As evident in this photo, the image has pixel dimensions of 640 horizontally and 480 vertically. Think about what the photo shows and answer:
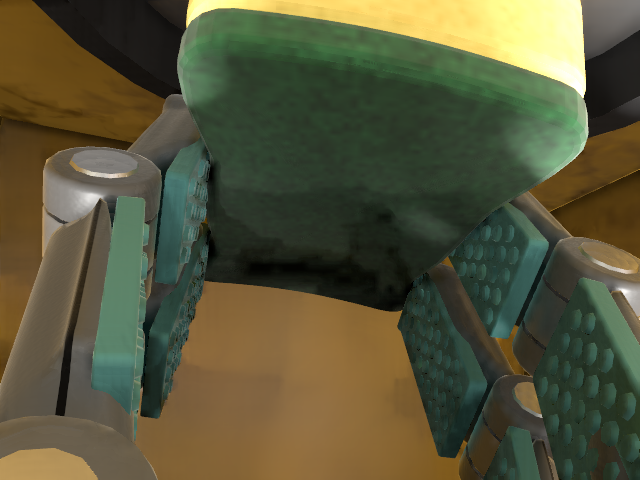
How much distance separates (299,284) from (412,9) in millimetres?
90

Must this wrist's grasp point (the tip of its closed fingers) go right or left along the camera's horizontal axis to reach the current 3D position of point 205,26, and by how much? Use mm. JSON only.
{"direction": "left", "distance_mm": 17}

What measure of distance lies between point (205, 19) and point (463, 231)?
0.207 feet

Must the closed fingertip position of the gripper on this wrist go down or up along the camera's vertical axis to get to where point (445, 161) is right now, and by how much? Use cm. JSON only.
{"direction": "up", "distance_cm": 1.7}

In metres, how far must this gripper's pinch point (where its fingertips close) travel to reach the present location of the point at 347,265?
0.02

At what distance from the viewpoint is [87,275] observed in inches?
2.39

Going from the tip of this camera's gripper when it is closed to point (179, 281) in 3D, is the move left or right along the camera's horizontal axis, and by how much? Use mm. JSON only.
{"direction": "left", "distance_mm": 29}

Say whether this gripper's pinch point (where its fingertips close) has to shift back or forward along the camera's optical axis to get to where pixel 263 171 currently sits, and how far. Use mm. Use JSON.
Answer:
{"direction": "back", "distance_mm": 23}

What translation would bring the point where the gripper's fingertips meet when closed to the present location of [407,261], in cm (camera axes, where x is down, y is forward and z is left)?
(0.1, 0.5, -1.9)

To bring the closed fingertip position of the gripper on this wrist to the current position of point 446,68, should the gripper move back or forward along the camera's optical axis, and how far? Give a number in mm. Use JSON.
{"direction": "back", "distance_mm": 46}

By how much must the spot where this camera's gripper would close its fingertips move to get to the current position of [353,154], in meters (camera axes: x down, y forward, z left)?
(-0.018, -0.029, -0.005)

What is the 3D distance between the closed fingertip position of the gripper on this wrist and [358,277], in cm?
2.3

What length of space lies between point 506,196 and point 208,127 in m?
0.05

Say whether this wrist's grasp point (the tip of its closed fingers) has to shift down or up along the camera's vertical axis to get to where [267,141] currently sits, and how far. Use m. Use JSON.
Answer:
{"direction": "up", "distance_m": 0.020}

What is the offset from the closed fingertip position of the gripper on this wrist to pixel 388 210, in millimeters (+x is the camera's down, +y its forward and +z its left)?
(-10, -13, -12)

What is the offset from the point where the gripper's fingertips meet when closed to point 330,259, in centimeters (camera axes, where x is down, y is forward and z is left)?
(0.1, 1.3, -0.2)

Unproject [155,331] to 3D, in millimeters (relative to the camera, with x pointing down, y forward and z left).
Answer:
(16, 103, 29)

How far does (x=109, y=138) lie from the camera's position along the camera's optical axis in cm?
38.9

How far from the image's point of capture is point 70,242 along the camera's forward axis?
0.07 metres

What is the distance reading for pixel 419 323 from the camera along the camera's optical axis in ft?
0.46
